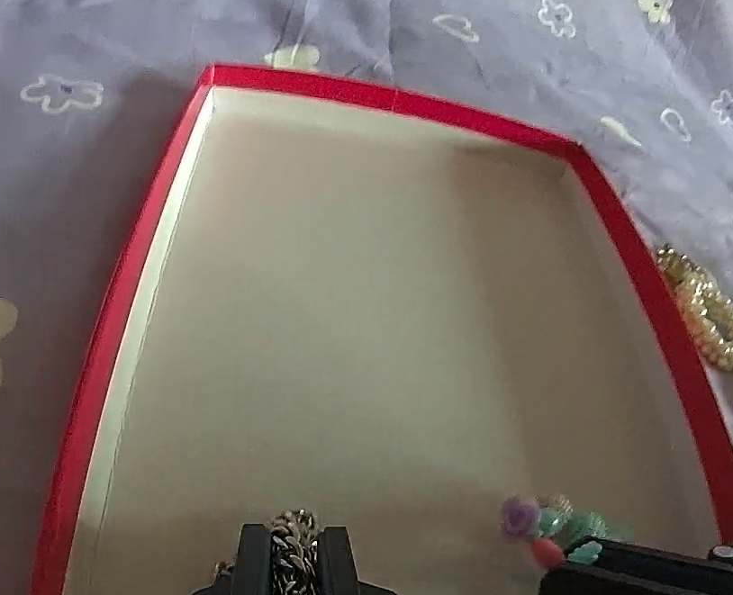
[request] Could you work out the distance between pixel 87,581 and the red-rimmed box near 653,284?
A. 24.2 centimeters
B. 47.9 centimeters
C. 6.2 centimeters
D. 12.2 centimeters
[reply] A.
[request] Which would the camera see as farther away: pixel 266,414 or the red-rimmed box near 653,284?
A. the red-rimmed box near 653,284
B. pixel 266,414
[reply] A.
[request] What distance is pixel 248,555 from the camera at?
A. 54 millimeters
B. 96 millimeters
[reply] B.
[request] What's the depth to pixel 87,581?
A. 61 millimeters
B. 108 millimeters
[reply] B.
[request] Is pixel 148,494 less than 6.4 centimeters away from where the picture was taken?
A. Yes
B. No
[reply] B.
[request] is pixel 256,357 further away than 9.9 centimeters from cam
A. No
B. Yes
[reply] B.
